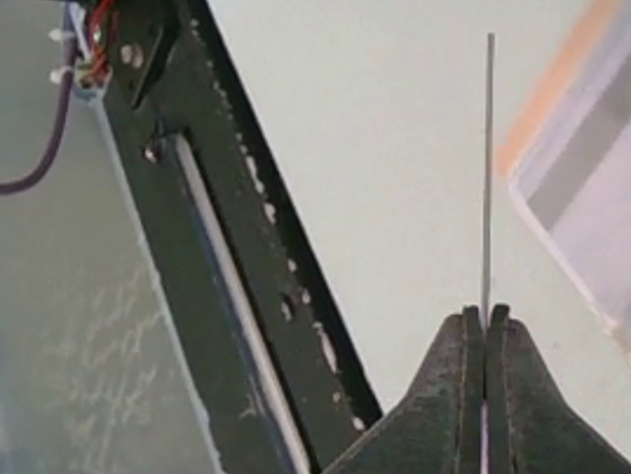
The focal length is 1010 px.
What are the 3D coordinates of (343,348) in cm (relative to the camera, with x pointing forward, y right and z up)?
(42.8, 1.3, -4.6)

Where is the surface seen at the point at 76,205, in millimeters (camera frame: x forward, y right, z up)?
(697, -151, 21)

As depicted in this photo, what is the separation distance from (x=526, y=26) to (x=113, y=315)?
0.390 m

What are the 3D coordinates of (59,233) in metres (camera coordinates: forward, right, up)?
(0.730, -0.169, 0.003)

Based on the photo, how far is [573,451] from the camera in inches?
3.56

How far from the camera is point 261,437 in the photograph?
1.573 feet

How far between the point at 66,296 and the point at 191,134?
221 mm

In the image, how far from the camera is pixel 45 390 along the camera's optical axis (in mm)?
768

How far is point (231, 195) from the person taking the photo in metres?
0.509

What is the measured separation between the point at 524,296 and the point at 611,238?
54 millimetres

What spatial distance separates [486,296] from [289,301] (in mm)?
142

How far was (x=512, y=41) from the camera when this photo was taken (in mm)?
329

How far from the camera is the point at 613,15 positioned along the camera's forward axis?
0.278 m

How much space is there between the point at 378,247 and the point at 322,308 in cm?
5.3

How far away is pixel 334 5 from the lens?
0.424 meters

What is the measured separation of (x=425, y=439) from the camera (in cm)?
9.5

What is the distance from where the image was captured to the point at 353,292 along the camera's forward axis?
16.48 inches
